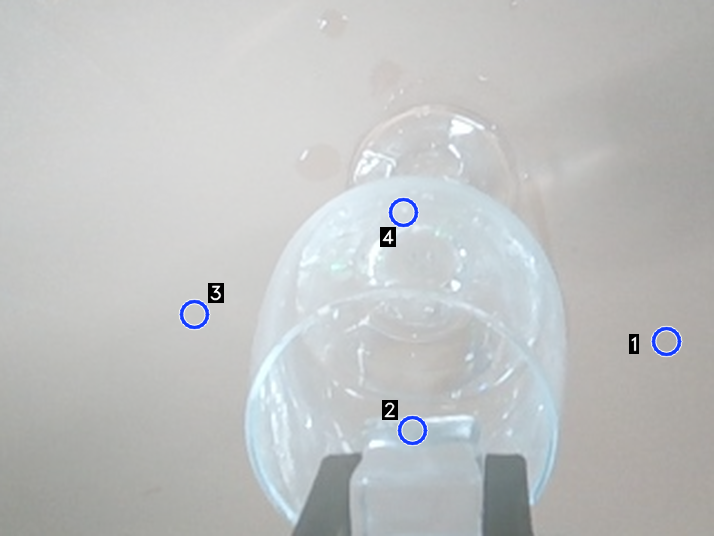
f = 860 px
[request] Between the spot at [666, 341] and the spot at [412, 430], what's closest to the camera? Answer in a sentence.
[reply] That would be the spot at [412, 430].
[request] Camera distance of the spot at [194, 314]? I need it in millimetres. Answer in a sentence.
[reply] The spot at [194, 314] sits about 397 mm away.
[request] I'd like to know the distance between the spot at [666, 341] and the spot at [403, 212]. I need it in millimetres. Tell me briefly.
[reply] Close to 165 mm.
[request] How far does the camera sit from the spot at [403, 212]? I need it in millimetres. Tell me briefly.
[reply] Looks like 273 mm.
